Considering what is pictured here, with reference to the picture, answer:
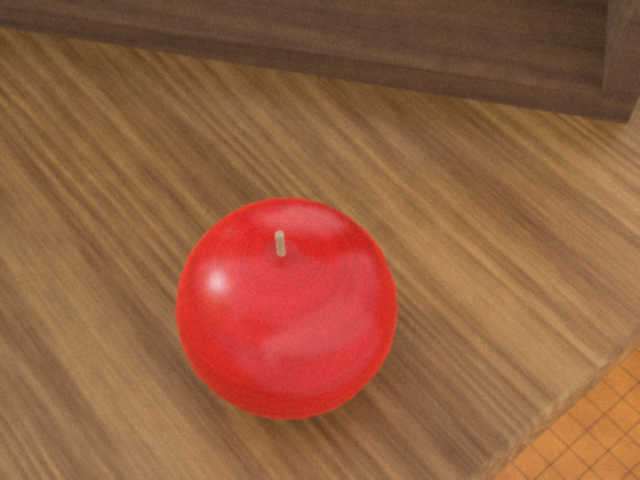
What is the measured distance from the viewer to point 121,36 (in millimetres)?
391

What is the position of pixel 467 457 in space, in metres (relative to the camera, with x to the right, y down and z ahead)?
(0.050, 0.073, 0.287)

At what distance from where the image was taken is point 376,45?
374mm

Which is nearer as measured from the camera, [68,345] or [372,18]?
[68,345]

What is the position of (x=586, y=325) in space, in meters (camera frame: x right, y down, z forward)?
(0.098, 0.031, 0.313)

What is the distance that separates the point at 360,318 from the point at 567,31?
195mm

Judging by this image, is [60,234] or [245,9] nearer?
[60,234]

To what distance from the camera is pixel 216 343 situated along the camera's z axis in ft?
0.829

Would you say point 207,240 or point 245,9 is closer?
point 207,240

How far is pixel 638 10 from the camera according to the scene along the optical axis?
316 millimetres

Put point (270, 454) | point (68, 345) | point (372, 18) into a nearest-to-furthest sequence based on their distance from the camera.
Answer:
point (270, 454) → point (68, 345) → point (372, 18)

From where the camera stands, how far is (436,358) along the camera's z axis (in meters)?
0.307

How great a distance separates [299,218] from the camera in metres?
0.263

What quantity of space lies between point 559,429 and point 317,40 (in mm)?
938

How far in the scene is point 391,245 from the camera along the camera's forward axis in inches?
13.14

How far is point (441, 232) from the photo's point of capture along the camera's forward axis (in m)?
0.337

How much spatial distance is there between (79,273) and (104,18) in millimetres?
127

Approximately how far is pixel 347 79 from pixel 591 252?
0.430ft

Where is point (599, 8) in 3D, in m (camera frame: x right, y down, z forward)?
(0.126, -0.104, 0.384)

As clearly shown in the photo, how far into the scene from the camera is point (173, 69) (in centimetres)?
38.8

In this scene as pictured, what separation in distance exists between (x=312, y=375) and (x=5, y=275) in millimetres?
145

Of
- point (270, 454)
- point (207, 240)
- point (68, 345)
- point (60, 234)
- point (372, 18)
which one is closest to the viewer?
point (207, 240)

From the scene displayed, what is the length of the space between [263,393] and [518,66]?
0.633ft
